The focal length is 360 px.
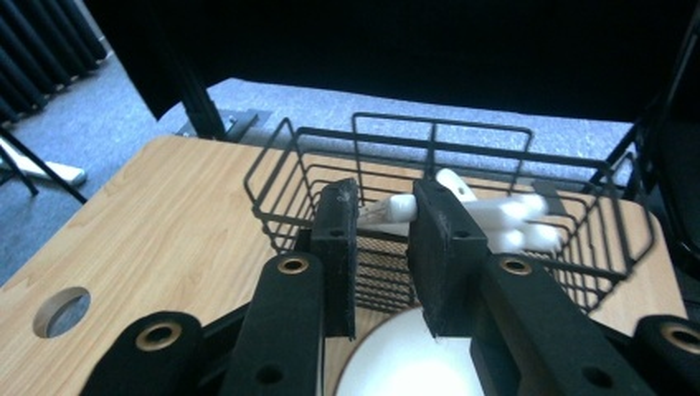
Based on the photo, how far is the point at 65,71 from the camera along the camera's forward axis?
1855mm

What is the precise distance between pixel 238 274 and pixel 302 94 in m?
1.419

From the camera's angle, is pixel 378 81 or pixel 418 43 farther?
pixel 378 81

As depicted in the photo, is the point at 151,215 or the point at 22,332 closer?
the point at 22,332

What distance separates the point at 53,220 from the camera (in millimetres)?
1262

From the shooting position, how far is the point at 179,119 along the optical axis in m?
1.601

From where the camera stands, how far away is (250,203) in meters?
0.395

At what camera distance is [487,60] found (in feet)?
3.376

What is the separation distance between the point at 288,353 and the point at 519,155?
0.214m

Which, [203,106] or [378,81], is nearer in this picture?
[378,81]

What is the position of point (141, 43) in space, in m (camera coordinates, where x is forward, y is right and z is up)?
(1.164, -0.684, 0.509)

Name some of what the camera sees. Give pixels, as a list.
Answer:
- black wire basket [441,124]

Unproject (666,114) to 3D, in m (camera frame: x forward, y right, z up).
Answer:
(0.635, 0.564, 0.151)

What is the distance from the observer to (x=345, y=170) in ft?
1.318

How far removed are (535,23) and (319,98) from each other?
3.055 ft

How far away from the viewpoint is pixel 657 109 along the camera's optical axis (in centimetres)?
64.9

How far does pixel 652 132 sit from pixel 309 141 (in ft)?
3.485

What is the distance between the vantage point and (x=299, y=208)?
1.258 ft
